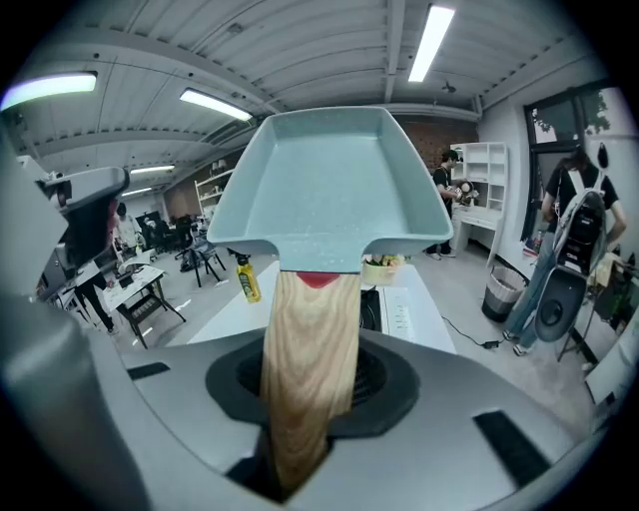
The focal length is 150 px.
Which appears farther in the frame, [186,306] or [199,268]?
[199,268]

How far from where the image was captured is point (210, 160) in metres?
3.778

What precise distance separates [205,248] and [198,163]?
14.010 ft

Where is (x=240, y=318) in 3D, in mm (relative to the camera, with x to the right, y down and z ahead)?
(-250, 219, 442)

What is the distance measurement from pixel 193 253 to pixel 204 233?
0.388 metres

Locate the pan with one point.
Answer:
(334,185)

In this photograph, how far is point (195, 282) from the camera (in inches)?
89.84

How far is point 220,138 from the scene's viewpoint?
266.2cm

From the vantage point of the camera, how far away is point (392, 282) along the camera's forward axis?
533 mm

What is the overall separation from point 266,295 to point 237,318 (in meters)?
0.143

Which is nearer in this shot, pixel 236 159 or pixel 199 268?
pixel 199 268

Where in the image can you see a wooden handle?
(305,349)

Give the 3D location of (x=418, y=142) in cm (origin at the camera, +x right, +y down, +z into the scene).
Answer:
(203.4, -219.3, 227.9)

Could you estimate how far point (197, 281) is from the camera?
90.65 inches

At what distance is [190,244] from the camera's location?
3.819 m

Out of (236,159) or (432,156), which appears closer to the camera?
(432,156)

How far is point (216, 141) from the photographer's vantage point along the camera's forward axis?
272.7cm

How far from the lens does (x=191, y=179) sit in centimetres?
421.8

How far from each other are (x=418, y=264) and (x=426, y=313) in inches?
85.85
